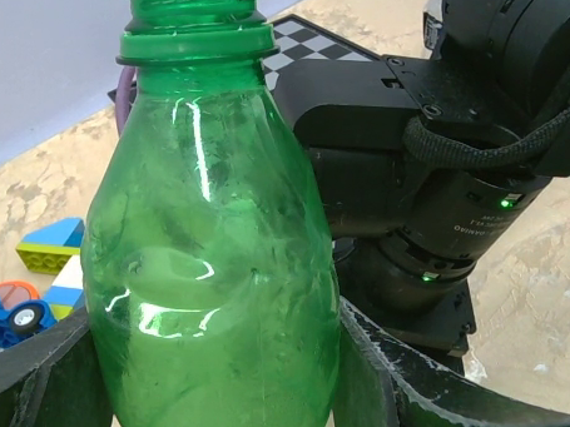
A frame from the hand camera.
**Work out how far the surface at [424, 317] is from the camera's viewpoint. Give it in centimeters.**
~27.2 cm

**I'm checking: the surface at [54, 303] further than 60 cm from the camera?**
no

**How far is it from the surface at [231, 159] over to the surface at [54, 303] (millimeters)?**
~352 mm

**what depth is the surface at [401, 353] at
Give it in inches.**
~3.9 in

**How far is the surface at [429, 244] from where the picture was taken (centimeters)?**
~22.3 cm

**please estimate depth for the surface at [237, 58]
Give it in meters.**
~0.090 m

